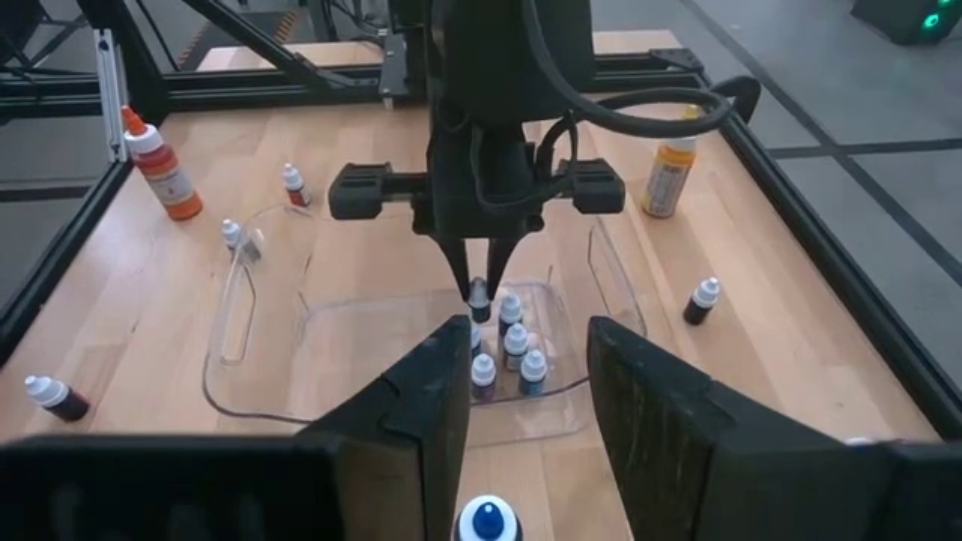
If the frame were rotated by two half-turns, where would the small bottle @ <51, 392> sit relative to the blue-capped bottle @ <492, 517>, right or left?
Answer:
left
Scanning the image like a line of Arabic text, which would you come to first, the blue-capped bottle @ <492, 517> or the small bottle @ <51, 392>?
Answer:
the blue-capped bottle
